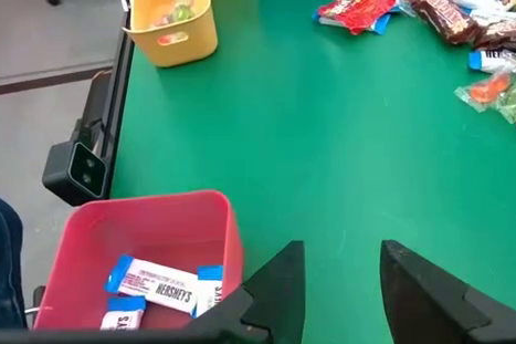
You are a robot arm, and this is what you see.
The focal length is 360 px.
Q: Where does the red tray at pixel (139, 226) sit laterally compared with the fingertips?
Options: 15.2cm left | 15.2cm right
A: 15.2cm left
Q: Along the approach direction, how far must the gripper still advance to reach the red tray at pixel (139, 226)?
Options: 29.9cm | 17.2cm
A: 17.2cm
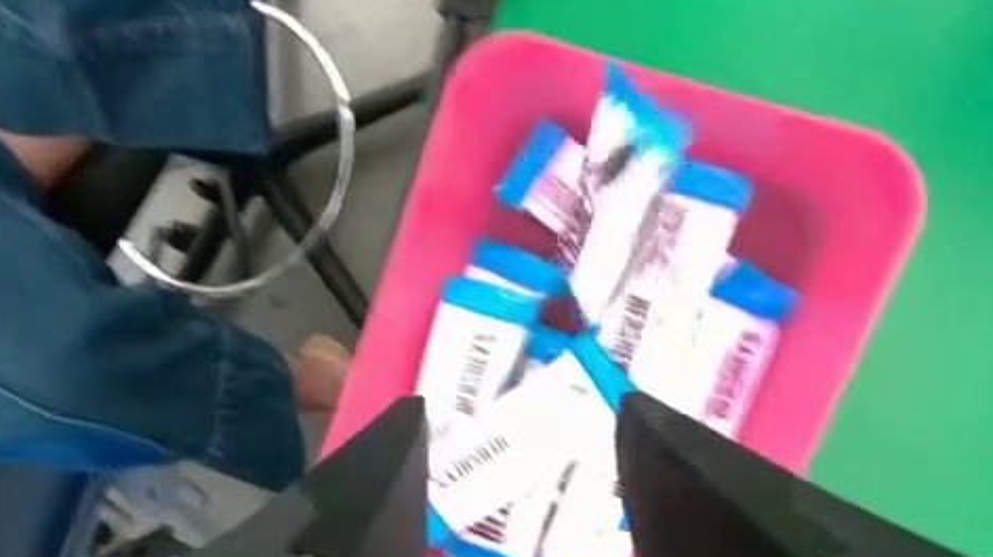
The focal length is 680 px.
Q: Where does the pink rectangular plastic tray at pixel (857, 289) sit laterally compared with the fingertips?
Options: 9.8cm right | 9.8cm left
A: 9.8cm right
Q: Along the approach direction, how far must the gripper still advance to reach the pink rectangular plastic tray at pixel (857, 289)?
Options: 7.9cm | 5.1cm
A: 7.9cm
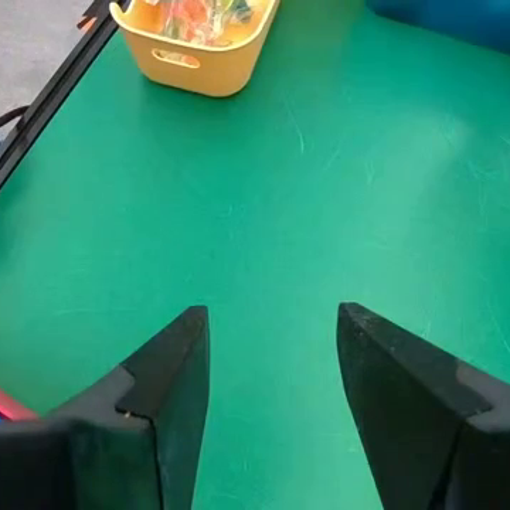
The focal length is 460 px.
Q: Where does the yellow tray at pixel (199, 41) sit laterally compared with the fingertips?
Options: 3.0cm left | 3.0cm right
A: 3.0cm left
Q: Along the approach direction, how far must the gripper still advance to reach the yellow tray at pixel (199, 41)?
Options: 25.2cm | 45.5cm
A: 25.2cm
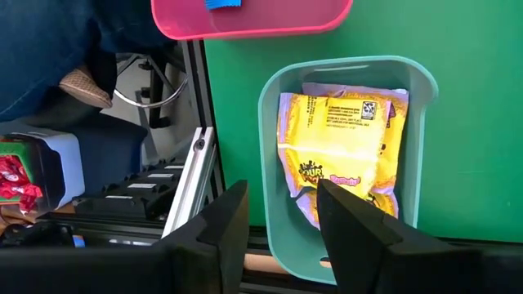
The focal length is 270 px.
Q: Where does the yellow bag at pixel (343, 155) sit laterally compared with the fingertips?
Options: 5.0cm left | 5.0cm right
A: 5.0cm right
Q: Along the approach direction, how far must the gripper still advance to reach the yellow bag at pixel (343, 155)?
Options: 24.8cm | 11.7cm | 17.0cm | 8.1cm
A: 8.1cm
